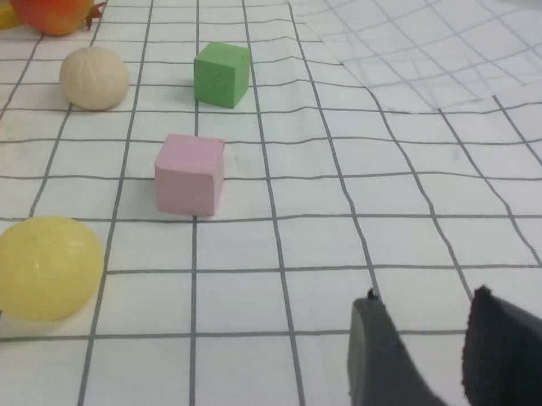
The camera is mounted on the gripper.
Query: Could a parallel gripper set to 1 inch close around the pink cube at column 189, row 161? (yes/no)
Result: No.
